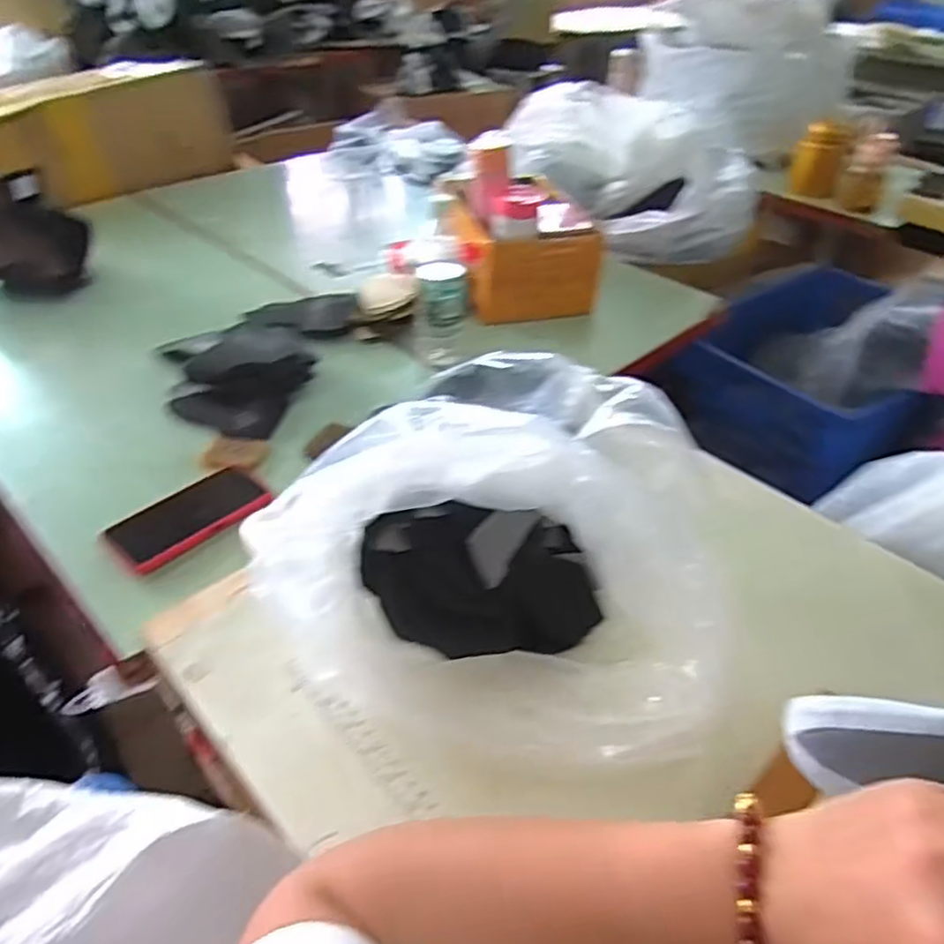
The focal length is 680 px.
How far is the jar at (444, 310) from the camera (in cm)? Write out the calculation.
Endpoints: (442, 261), (440, 370)
Actual size ~ 15.2 cm
Size in the image = sqrt((442 - 440)**2 + (370 - 261)**2) = 109 px
Depth = focal length * actual size / size in the image = 680 * 15.2 / 109 = 94.8 cm
